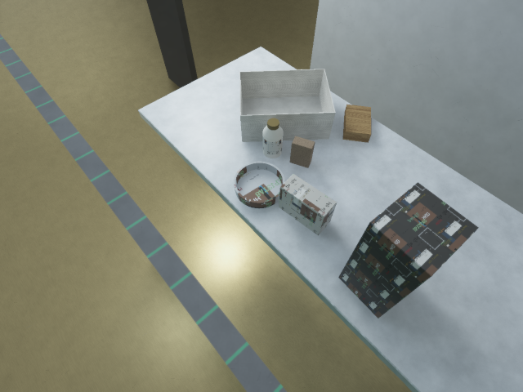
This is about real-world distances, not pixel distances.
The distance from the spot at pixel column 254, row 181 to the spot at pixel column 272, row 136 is 12.2 cm.
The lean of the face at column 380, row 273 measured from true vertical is 0 degrees.
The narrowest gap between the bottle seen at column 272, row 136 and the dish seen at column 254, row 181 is 3.8 cm.
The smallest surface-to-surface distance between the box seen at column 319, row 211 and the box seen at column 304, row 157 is 9.7 cm.
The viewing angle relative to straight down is 34 degrees.
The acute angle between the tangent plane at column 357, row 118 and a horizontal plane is 0 degrees.
